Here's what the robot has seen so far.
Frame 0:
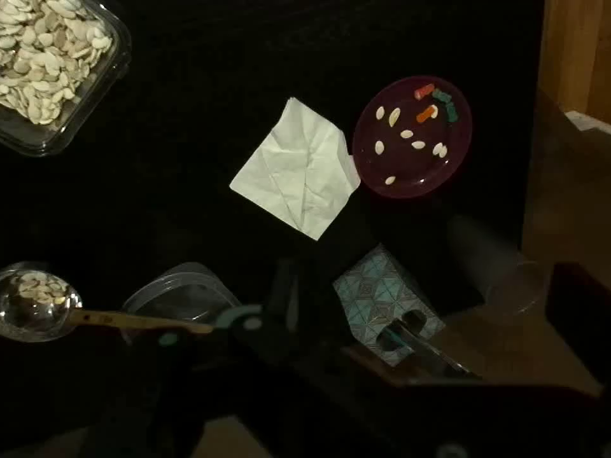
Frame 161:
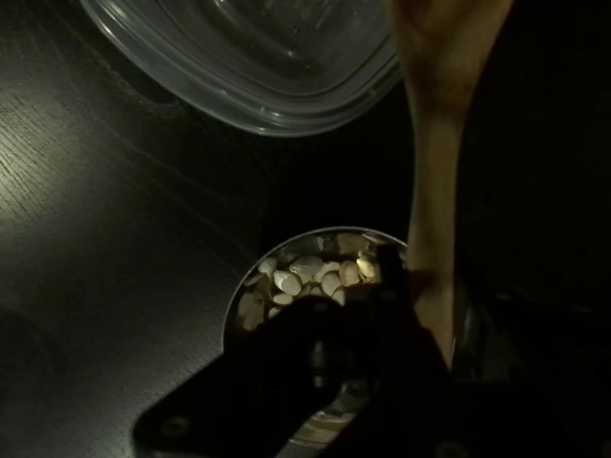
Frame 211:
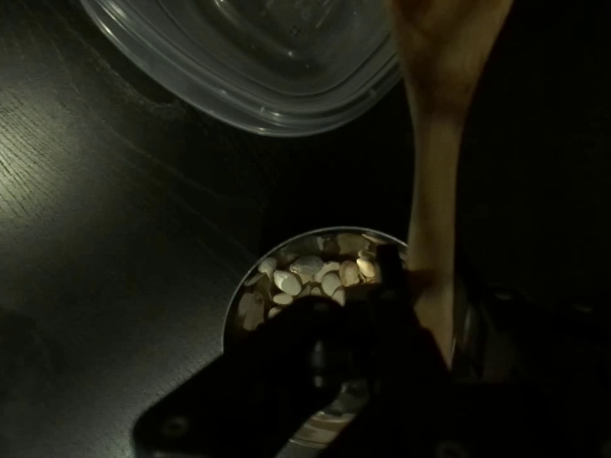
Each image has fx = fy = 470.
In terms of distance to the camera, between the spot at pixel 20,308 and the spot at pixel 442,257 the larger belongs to the spot at pixel 20,308.
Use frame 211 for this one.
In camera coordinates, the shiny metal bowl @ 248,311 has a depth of 25.2 centimetres.
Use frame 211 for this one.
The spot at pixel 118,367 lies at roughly 30.8 centimetres from the camera.
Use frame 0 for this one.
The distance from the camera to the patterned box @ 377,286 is 73.5 centimetres.
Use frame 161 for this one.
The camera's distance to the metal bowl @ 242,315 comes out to 24.9 centimetres.
